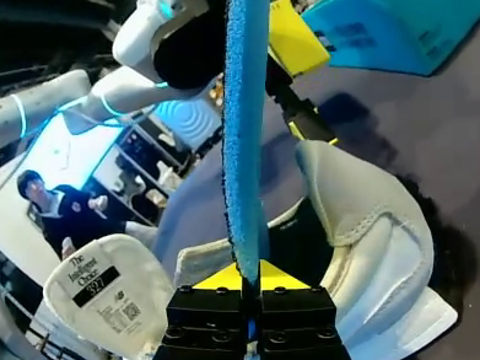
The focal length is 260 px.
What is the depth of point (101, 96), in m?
0.46
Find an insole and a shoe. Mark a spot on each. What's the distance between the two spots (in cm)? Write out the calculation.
Insole: pixel (244, 85), depth ≈ 6.9 cm
Shoe: pixel (371, 232), depth ≈ 9.1 cm
Difference in the image plane ≈ 6.8 cm
Depth difference = 9.1 − 6.9 = 2.2 cm
Straight-line distance = √(difference in the image plane² + depth difference²) = √(6.8² + 2.2²) = 7.1 cm
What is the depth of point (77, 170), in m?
1.86
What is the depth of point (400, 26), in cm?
23.2
